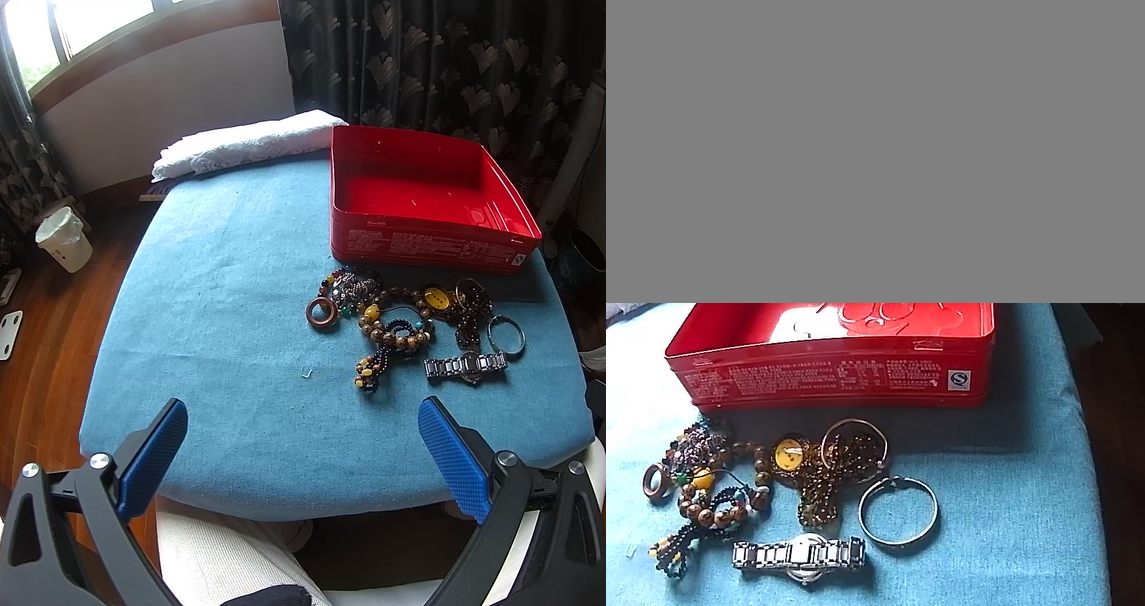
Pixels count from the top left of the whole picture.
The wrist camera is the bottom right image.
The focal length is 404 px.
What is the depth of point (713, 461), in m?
0.267
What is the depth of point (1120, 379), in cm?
98.5
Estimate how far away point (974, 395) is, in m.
0.273
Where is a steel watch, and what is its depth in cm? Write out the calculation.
Position in the image: (799, 554)
Endpoints: (799, 535), (799, 583)
Apparent size = 583 − 535 = 48 px
Real size ≈ 2.9 cm
Distance = focal length × real size / apparent size = 404 × 2.9 / 48 = 24.4 cm
